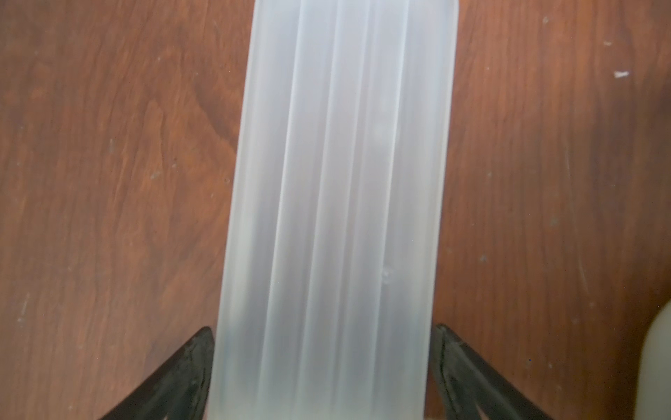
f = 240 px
Figure out the distance from the fingertips to the frosted ribbed pencil case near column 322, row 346.
approximately 0.003 m
